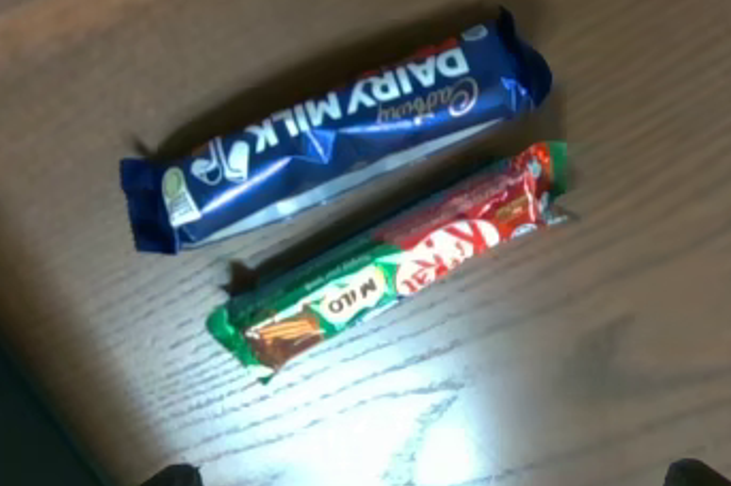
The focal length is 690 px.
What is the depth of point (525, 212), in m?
0.235
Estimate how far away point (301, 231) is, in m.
0.258
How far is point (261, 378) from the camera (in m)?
0.265
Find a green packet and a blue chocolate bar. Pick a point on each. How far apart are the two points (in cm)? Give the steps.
Green packet: pixel (318, 299), depth ≈ 24.2 cm
Blue chocolate bar: pixel (271, 169), depth ≈ 22.2 cm
Gap across the image ≈ 4.4 cm
Depth gap = 24.2 − 22.2 = 2.0 cm
Total distance = √(gap across the image² + depth gap²) = √(4.4² + 2.0²) = 4.8 cm
